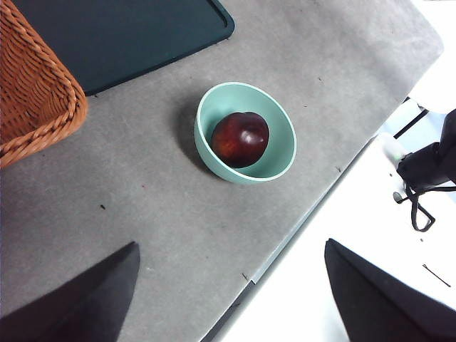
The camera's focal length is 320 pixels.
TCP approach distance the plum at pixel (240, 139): 22.8 cm
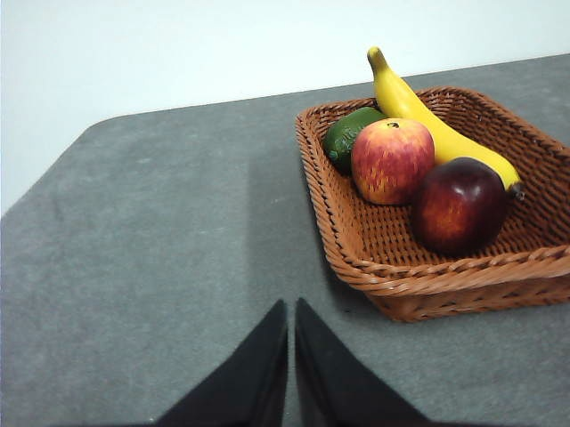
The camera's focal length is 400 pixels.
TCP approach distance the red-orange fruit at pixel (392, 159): 20.9 cm
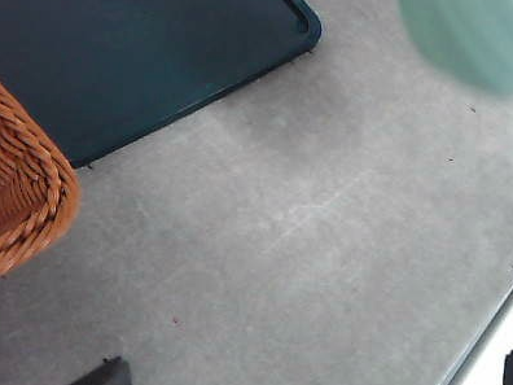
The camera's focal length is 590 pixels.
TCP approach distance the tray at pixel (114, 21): 33.8 cm
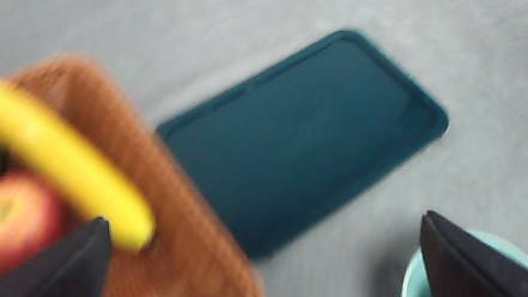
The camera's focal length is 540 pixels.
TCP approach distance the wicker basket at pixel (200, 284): 23.5 cm
